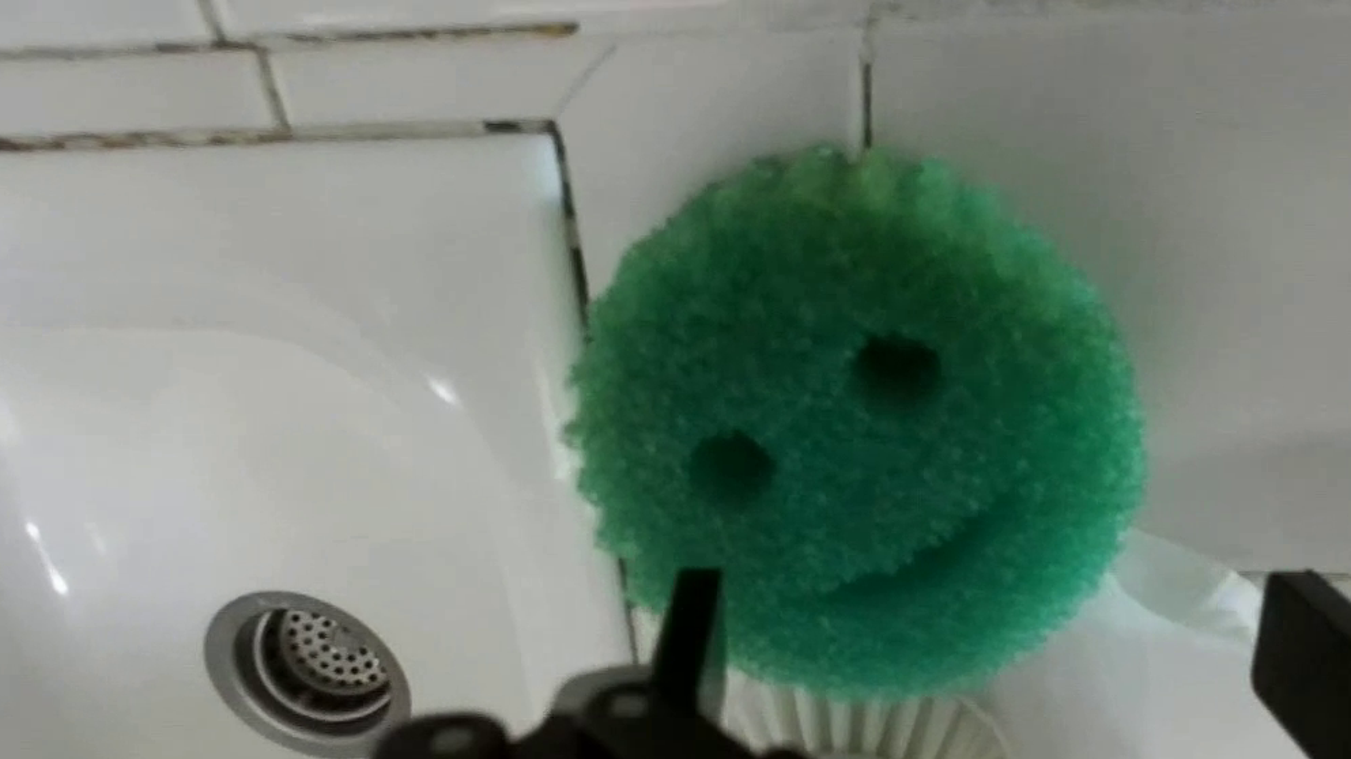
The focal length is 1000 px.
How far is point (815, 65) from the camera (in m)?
0.175
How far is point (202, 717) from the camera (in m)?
0.564
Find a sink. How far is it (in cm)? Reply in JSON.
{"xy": [410, 301], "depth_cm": 20.6}
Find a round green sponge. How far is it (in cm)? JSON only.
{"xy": [872, 423], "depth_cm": 16.4}
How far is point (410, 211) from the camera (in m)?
0.196
